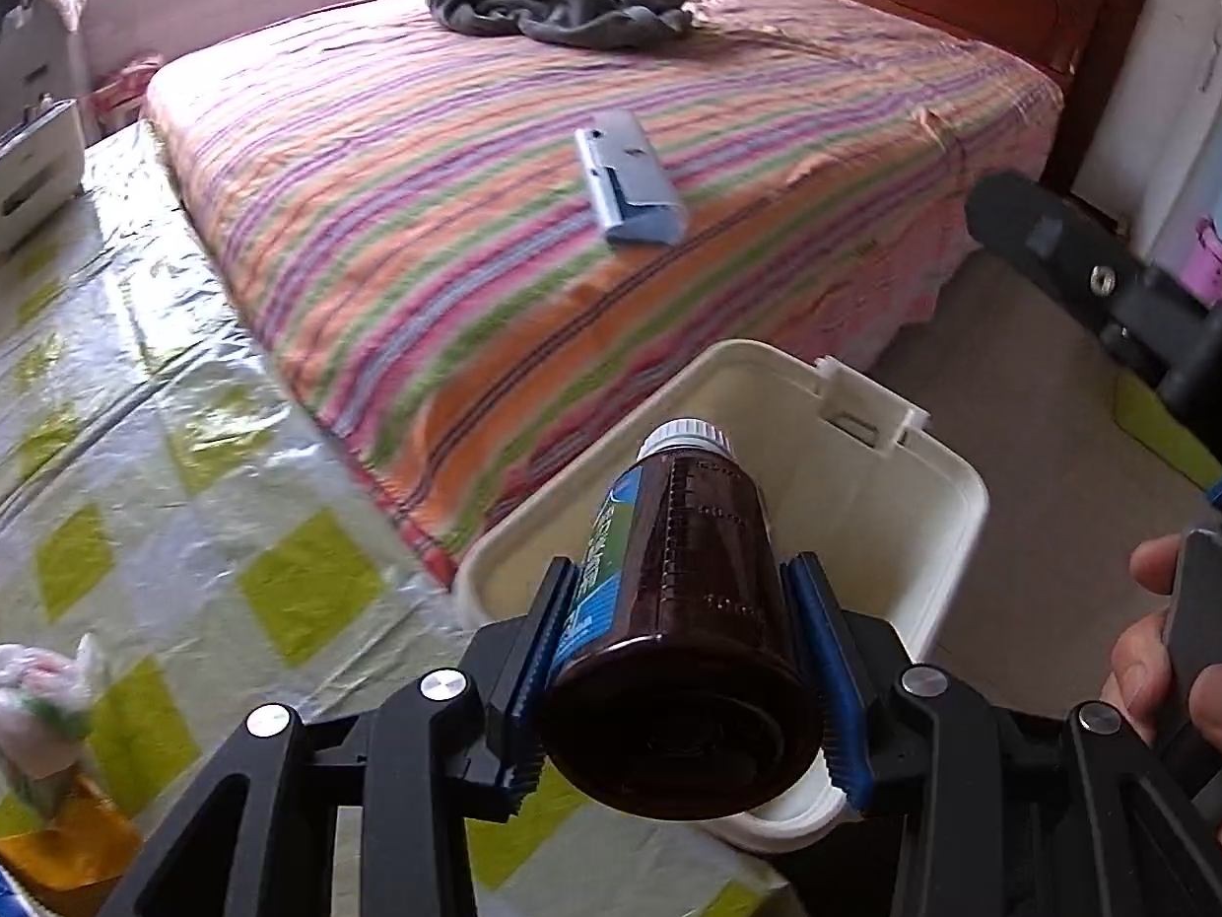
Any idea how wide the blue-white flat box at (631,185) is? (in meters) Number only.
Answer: 0.054
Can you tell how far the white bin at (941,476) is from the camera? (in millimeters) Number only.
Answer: 301
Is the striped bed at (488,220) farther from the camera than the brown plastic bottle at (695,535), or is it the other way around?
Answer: striped bed
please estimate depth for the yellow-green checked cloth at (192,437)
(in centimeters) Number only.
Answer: 24.6
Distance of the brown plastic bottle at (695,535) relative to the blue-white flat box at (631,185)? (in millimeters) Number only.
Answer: 322
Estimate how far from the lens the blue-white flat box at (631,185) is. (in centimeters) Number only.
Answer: 37.4
